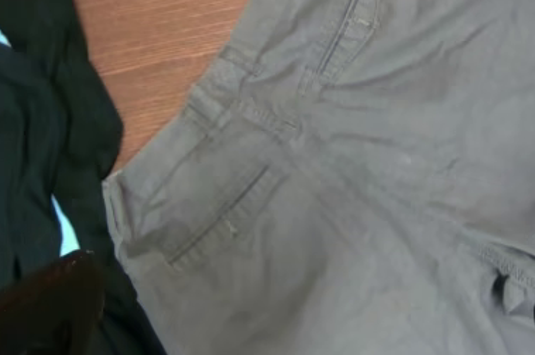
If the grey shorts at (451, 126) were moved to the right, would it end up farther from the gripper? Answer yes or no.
yes

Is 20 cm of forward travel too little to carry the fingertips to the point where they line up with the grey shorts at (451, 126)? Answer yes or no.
yes

